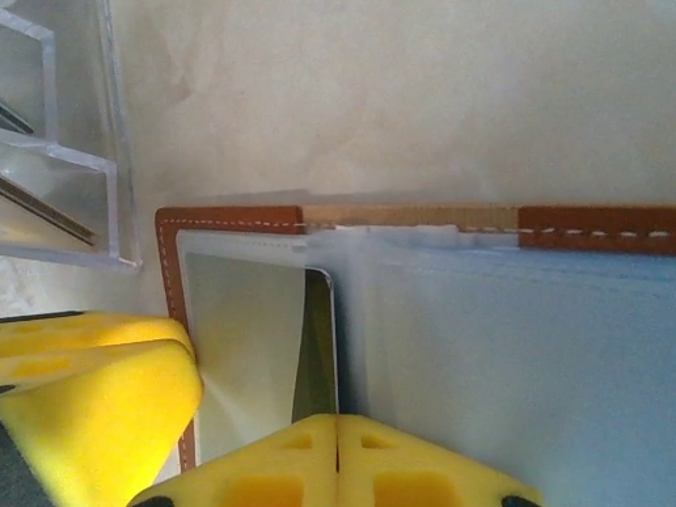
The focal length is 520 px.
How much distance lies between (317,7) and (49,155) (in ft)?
0.296

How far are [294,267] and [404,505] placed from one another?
1.81 inches

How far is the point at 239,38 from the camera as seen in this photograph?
0.105 m

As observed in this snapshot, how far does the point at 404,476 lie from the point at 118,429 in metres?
0.058

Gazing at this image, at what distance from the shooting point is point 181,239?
13.0 centimetres

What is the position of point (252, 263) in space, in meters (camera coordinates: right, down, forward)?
(-0.018, 0.002, 0.110)

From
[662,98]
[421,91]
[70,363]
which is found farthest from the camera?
[70,363]

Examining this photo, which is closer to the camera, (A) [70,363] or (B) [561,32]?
(B) [561,32]

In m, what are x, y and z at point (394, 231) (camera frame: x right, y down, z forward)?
(0.009, -0.004, 0.084)

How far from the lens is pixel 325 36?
8.9 centimetres

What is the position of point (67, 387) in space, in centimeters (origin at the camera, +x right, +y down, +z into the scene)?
(-4.8, 2.4, 9.1)

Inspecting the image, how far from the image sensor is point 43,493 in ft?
0.284

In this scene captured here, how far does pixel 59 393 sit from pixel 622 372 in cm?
8.8

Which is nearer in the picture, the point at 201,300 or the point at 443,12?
the point at 443,12

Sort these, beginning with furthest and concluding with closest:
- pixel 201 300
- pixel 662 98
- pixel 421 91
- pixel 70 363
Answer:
pixel 201 300 > pixel 70 363 > pixel 421 91 > pixel 662 98

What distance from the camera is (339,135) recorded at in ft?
0.301

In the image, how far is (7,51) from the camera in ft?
0.421

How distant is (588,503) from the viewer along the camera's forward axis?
67 millimetres

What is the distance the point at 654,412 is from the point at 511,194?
3.2cm

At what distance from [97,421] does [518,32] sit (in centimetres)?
9.5

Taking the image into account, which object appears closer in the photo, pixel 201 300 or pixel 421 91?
pixel 421 91

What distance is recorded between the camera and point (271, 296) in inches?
4.18

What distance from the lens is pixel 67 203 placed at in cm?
14.5
